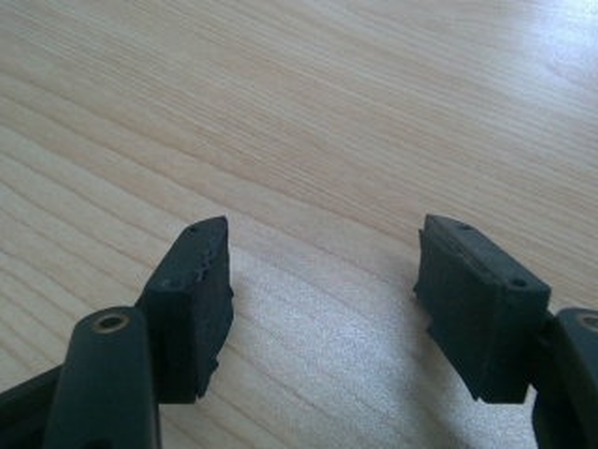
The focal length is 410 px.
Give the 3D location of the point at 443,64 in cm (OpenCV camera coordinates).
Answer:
(5.7, -6.3, 16.0)

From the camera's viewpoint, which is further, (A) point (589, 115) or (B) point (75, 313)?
(A) point (589, 115)

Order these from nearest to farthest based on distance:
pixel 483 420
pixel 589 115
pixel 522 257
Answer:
pixel 483 420, pixel 522 257, pixel 589 115

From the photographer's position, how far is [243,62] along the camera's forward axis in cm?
16.4

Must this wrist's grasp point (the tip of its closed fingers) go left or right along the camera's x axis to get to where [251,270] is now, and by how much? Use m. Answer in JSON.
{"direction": "left", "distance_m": 0.020}

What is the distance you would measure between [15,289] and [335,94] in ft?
0.406

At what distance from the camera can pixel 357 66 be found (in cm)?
16.1

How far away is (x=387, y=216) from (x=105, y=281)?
0.086m

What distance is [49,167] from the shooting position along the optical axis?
0.458ft

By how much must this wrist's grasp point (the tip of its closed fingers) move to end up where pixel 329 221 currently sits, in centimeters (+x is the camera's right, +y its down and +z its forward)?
(0.3, -0.7, 1.3)

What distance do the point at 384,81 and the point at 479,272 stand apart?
105mm

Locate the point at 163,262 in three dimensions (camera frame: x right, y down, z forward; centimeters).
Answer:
(-2.5, 0.7, 7.4)

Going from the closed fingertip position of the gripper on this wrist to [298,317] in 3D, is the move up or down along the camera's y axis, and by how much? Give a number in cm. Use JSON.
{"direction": "down", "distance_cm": 1.9}

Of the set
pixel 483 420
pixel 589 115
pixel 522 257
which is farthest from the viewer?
pixel 589 115

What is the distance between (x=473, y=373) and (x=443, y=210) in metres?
0.062

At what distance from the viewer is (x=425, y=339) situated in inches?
4.20

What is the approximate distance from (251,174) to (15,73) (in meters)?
0.115

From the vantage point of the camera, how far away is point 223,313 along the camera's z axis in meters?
0.088

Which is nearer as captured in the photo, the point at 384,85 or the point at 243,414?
the point at 243,414

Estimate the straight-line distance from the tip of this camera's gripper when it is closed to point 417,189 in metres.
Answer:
0.040

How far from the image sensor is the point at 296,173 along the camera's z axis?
135 mm

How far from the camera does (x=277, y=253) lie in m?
0.120

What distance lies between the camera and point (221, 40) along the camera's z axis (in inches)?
6.79

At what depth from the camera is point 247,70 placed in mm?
162

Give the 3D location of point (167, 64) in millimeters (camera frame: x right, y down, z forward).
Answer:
(-54, -66, 165)

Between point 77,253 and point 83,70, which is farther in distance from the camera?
point 83,70
